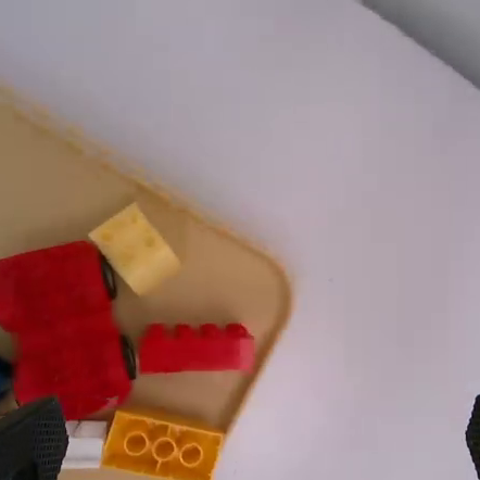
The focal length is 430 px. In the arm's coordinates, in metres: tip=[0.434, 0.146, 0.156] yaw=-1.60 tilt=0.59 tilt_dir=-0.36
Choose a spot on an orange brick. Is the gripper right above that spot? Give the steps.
Orange brick: at (163, 447)
Where the gripper would land: (212, 350)
Error right in the image ≈ -0.027 m
Error up in the image ≈ -0.056 m
Image right, in the arm's axes = (cos(yaw), sin(yaw)) = (cos(-1.60), sin(-1.60)) = (-0.029, -1.000)
Image up, in the arm's axes = (-sin(yaw), cos(yaw)) = (1.000, -0.029)
Move = error right × image right + error up × image up = -0.027 × (-0.029, -1.000) + (-0.056) × (1.000, -0.029) = (-0.055, 0.029) m
Target = tip + move = (0.434, 0.146) + (-0.055, 0.029) = (0.379, 0.175) m
Length of the move = √((-0.055)² + 0.029²) = 0.062 m
Lined up (within 0.02 m)? 0.062 ≥ 0.02, so no
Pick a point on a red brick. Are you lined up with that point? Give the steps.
Red brick: at (198, 350)
Where the gripper would land: (212, 350)
Error right in the image ≈ -0.008 m
Error up in the image ≈ 0.001 m
Image right, in the arm's axes = (cos(yaw), sin(yaw)) = (cos(-1.60), sin(-1.60)) = (-0.029, -1.000)
Image up, in the arm's axes = (-sin(yaw), cos(yaw)) = (1.000, -0.029)
Move = error right × image right + error up × image up = -0.008 × (-0.029, -1.000) + 0.001 × (1.000, -0.029) = (0.001, 0.008) m
Target = tip + move = (0.434, 0.146) + (0.001, 0.008) = (0.435, 0.154) m
Length of the move = √(0.001² + 0.008²) = 0.008 m
Lined up (within 0.02 m)? 0.008 < 0.02, so yes
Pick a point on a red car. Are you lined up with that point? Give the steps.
Red car: at (62, 327)
Where the gripper would land: (212, 350)
Error right in the image ≈ -0.080 m
Error up in the image ≈ 0.015 m
Image right, in the arm's axes = (cos(yaw), sin(yaw)) = (cos(-1.60), sin(-1.60)) = (-0.029, -1.000)
Image up, in the arm's axes = (-sin(yaw), cos(yaw)) = (1.000, -0.029)
Move = error right × image right + error up × image up = -0.080 × (-0.029, -1.000) + 0.015 × (1.000, -0.029) = (0.017, 0.080) m
Target = tip + move = (0.434, 0.146) + (0.017, 0.080) = (0.451, 0.226) m
Length of the move = √(0.017² + 0.080²) = 0.082 m
Lined up (within 0.02 m)? 0.082 ≥ 0.02, so no
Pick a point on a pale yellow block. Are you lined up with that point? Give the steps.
Pale yellow block: at (135, 248)
Where the gripper would land: (212, 350)
Error right in the image ≈ -0.044 m
Error up in the image ≈ 0.060 m
Image right, in the arm's axes = (cos(yaw), sin(yaw)) = (cos(-1.60), sin(-1.60)) = (-0.029, -1.000)
Image up, in the arm's axes = (-sin(yaw), cos(yaw)) = (1.000, -0.029)
Move = error right × image right + error up × image up = -0.044 × (-0.029, -1.000) + 0.060 × (1.000, -0.029) = (0.061, 0.042) m
Target = tip + move = (0.434, 0.146) + (0.061, 0.042) = (0.495, 0.188) m
Length of the move = √(0.061² + 0.042²) = 0.074 m
Lined up (within 0.02 m)? 0.074 ≥ 0.02, so no
